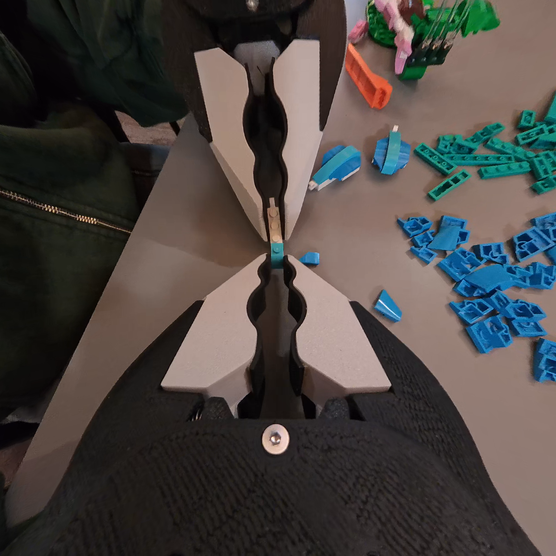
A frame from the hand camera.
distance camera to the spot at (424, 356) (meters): 0.140
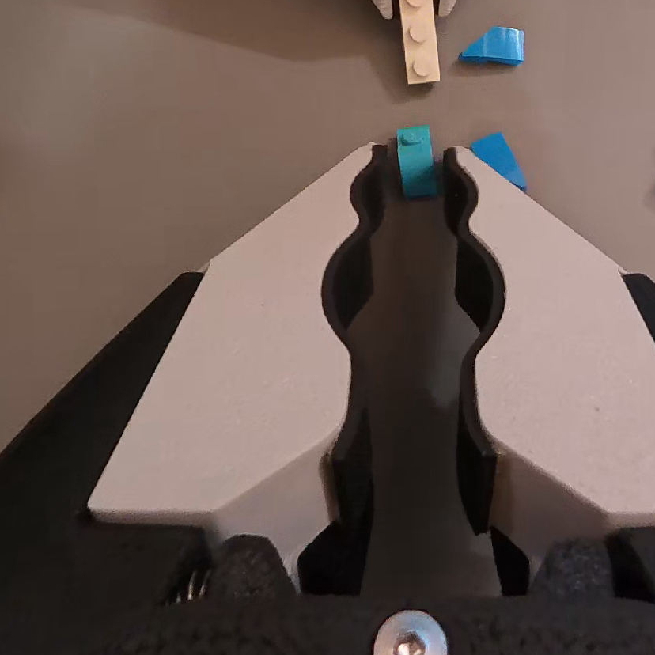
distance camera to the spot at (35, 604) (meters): 0.067
